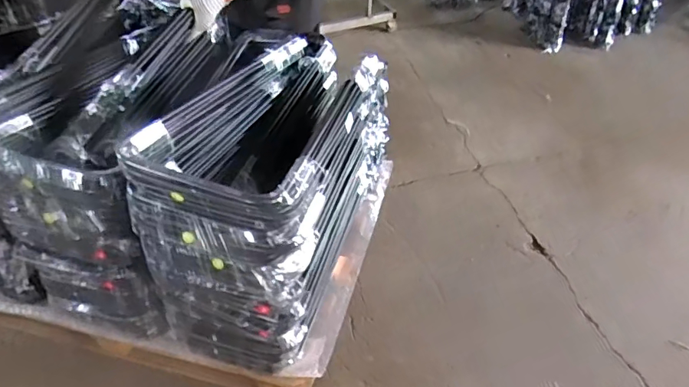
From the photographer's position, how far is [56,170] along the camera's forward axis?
103.3 cm

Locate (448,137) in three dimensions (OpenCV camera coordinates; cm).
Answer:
(51.4, -27.0, 230.2)

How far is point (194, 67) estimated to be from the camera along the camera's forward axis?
1.57 metres

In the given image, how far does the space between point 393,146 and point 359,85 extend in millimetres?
826

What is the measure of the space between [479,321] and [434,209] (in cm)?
55.9

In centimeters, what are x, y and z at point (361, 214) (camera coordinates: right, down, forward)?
(6.5, 7.8, 168.0)

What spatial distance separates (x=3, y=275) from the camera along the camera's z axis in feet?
4.41

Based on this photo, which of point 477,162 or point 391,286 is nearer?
point 391,286

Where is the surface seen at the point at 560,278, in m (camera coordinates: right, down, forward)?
(0.785, 0.309, 1.657)

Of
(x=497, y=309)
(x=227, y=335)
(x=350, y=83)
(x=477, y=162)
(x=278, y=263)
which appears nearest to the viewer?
(x=278, y=263)

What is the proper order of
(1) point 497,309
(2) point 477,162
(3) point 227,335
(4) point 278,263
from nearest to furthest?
(4) point 278,263 → (3) point 227,335 → (1) point 497,309 → (2) point 477,162

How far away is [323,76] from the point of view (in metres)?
1.61

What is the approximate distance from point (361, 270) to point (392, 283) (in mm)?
117

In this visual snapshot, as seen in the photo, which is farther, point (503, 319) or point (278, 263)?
point (503, 319)

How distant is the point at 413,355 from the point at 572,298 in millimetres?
605

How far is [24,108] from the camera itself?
119.9cm

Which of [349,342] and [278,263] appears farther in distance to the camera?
[349,342]

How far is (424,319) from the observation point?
5.125 ft

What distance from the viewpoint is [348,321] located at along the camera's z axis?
1.54m

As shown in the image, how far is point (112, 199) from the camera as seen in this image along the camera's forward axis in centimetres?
105.9

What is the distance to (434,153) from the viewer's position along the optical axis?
7.275 feet

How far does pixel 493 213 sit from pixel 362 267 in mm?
700

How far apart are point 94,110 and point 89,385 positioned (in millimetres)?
870
